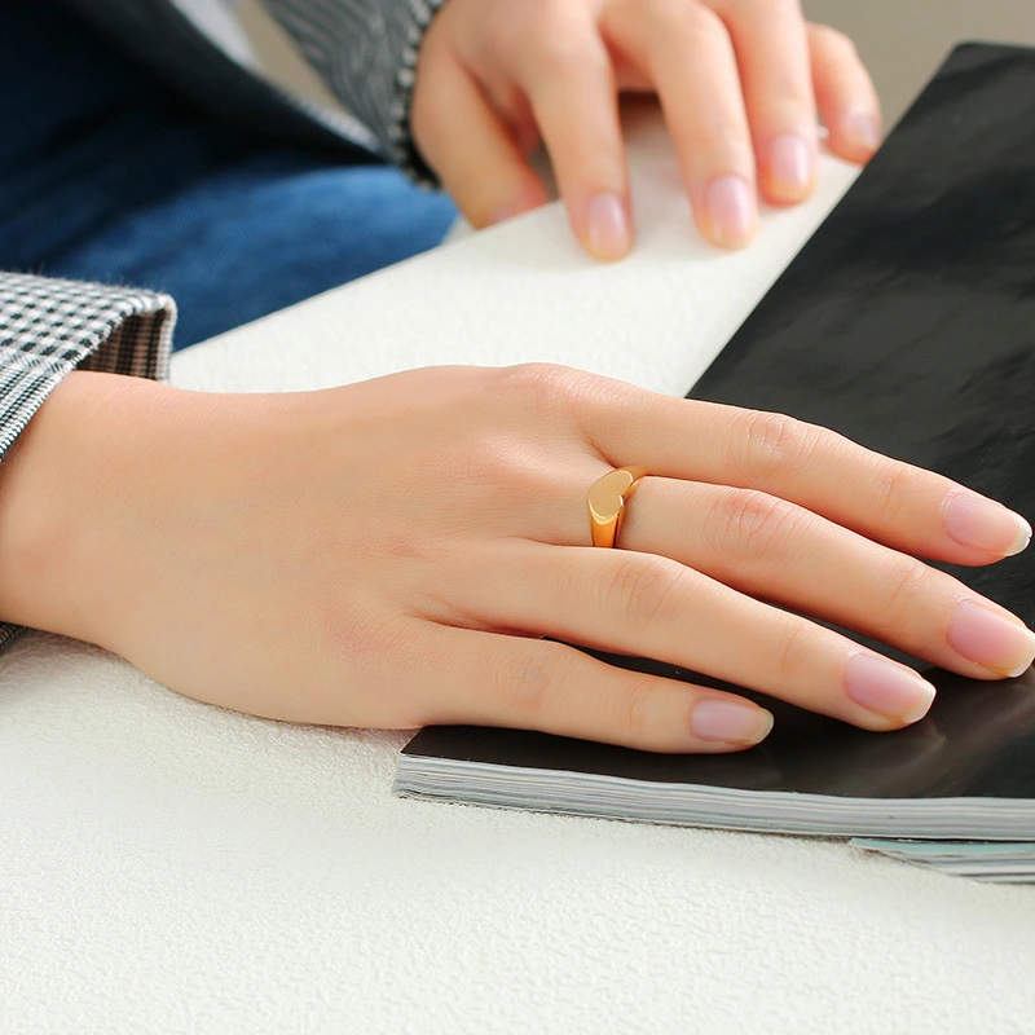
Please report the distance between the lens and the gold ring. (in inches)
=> Maybe 11.3 in.
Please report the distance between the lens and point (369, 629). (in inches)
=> Maybe 11.5 in.
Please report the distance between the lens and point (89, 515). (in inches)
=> Maybe 12.6 in.
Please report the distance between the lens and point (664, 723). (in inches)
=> Maybe 10.4 in.
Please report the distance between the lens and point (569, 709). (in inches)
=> Maybe 10.8 in.
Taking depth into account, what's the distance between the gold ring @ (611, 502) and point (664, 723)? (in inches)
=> 1.6 in or so.
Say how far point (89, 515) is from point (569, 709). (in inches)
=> Close to 4.1 in.
